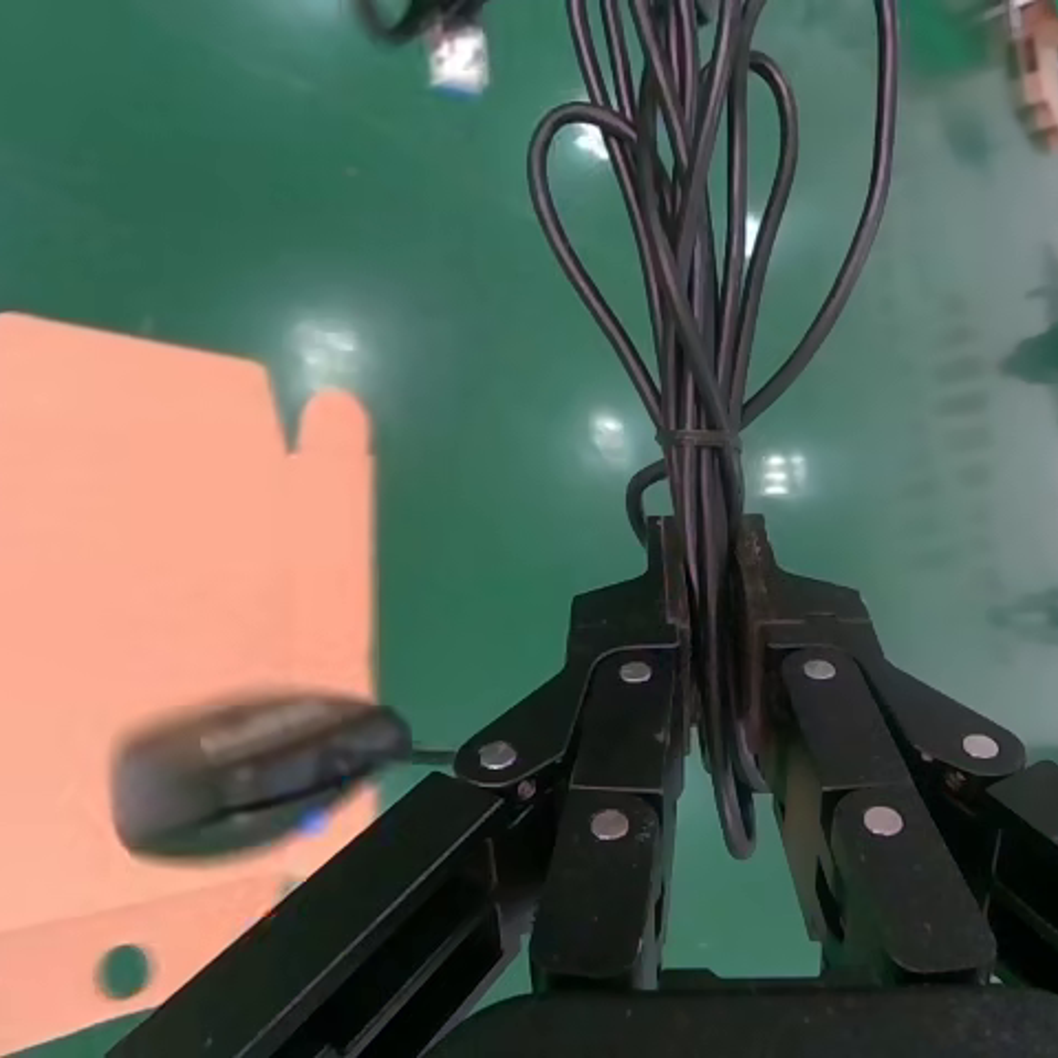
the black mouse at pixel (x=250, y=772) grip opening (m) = 0.081
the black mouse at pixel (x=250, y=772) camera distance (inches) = 21.0
